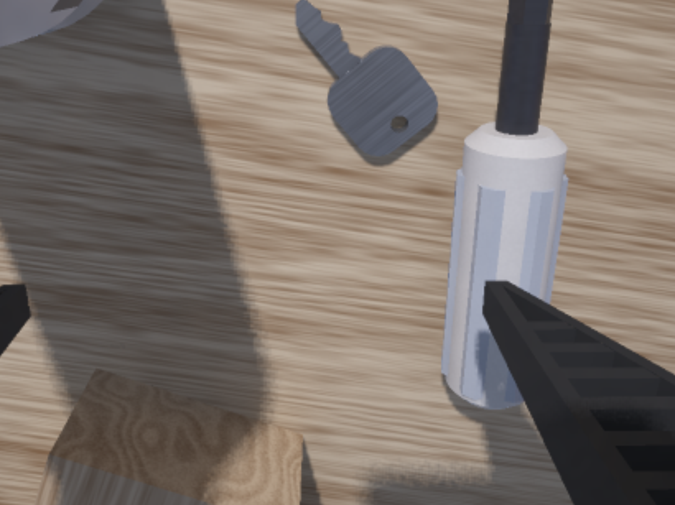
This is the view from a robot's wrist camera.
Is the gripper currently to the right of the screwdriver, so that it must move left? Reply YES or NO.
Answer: NO
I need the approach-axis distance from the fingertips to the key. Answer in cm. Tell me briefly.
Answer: 4.0 cm from the fingertips.
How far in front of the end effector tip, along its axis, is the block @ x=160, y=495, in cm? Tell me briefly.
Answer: 1.7 cm in the pointing direction.
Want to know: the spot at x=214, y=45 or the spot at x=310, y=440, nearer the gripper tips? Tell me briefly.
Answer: The spot at x=214, y=45.
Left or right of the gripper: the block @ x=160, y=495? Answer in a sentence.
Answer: I'd say left.
